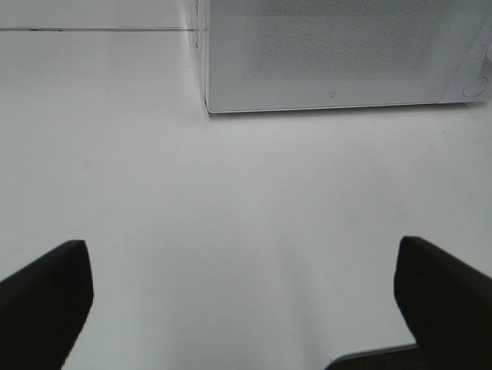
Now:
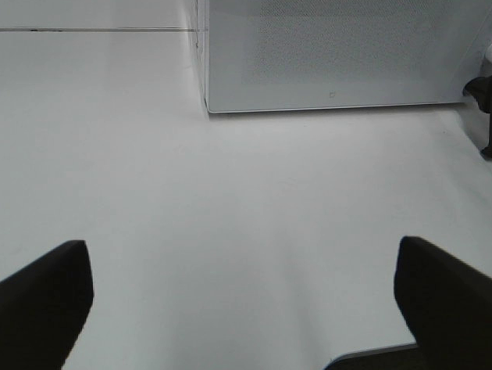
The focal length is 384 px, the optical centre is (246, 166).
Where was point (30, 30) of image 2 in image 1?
[30, 30]
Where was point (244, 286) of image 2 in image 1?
[244, 287]
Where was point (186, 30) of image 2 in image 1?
[186, 29]
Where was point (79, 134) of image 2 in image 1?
[79, 134]
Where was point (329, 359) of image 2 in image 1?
[329, 360]
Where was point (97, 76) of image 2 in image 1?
[97, 76]
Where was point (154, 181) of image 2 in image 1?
[154, 181]
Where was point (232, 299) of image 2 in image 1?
[232, 299]
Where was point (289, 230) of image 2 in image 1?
[289, 230]
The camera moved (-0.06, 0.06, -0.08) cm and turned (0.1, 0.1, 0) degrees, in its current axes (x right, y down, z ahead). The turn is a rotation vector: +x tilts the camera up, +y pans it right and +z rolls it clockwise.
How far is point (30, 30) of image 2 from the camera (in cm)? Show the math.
Same point in image 1: (30, 30)
Lens distortion: small
With the camera's turn undone = (30, 30) rotated by (-0.1, -0.1, 0) degrees = (29, 31)
Shift in x = 29 - 30 = -1 px, too small to triangulate
Depth by eye ≈ 61.9 cm
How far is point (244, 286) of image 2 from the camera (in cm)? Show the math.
Same point in image 1: (244, 287)
Lens distortion: small
With the camera's turn undone = (244, 287) rotated by (-0.1, -0.1, 0) degrees = (243, 288)
Shift in y = 288 - 286 = 2 px, too small to triangulate
Depth by eye ≈ 36.6 cm
